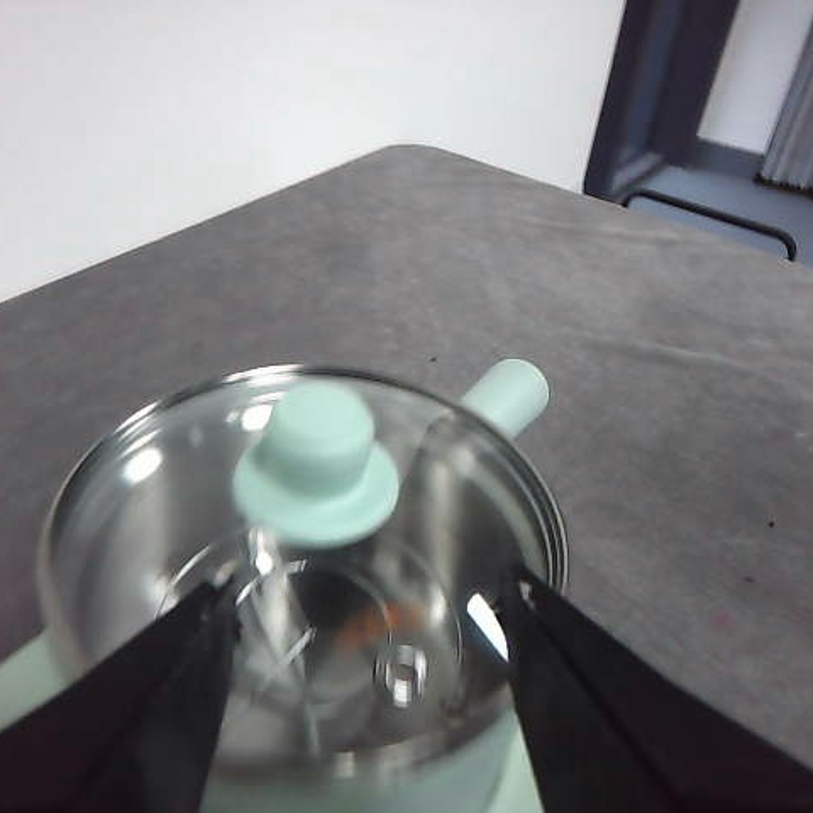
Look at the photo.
How far is the lid seen at column 366, row 508 from the end effector fingertips? Use m. Number only.

0.103

